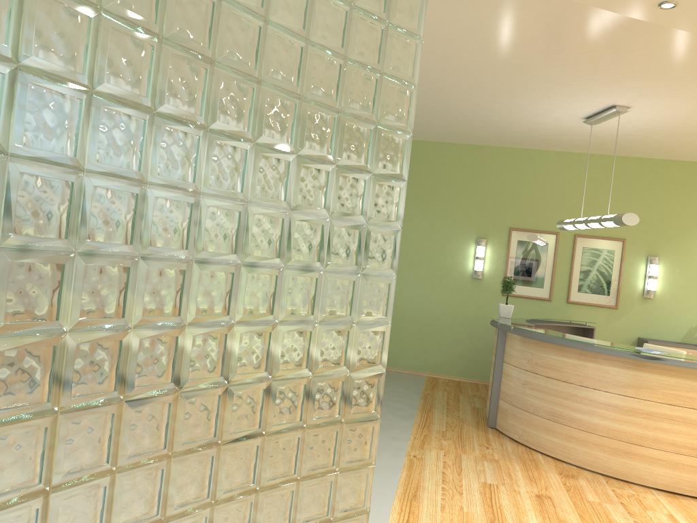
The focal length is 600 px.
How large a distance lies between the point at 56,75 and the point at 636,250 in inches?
338

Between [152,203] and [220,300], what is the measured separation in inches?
15.9

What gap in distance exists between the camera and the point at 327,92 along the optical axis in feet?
7.25

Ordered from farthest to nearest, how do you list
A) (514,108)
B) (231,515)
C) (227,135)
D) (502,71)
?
1. (514,108)
2. (502,71)
3. (231,515)
4. (227,135)

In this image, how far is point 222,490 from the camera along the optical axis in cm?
201

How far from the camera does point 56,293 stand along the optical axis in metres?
1.46

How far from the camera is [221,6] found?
5.95ft

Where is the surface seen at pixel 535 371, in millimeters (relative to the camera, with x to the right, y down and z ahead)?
(1815, 1068, 5863)

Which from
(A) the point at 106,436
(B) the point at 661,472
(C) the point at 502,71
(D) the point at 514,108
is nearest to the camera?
(A) the point at 106,436

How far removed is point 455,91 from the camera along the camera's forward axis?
6.35m

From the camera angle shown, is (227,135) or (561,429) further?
(561,429)

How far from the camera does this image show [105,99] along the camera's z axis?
152 centimetres

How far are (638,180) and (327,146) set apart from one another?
7587 mm

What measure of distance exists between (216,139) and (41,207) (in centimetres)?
60

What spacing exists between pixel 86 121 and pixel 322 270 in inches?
40.5

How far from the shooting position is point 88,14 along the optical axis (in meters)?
1.45

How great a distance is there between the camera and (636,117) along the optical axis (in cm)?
655

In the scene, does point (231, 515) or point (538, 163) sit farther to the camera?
point (538, 163)

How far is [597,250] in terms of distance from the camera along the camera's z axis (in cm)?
862

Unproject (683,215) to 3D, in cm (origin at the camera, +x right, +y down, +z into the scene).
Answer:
(468, -64, 843)

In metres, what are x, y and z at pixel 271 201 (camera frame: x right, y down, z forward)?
(-0.26, -0.20, 2.06)

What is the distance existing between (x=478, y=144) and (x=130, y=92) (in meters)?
7.85

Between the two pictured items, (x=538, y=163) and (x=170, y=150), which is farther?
(x=538, y=163)
